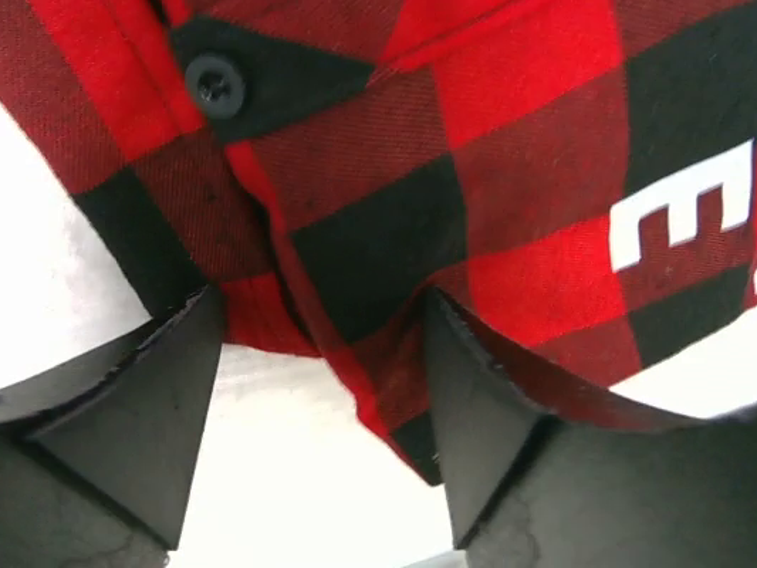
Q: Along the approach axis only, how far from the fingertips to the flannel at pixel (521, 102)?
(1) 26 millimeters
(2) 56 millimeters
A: (1)
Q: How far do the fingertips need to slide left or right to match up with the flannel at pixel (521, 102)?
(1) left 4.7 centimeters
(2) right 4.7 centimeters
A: (2)
